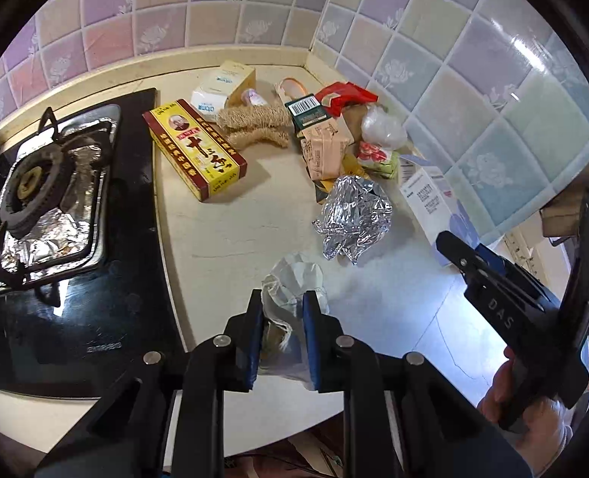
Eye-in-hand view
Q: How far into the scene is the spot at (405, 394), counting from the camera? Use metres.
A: I'd say 0.06 metres.
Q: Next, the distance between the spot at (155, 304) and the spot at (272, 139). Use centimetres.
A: Approximately 23 centimetres.
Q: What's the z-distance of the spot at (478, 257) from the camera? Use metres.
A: Maybe 0.11 metres.
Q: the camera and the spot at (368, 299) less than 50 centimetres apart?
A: Yes.
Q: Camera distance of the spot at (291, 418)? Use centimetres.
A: About 16 centimetres.
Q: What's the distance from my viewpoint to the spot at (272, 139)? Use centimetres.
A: 27 centimetres, roughly.
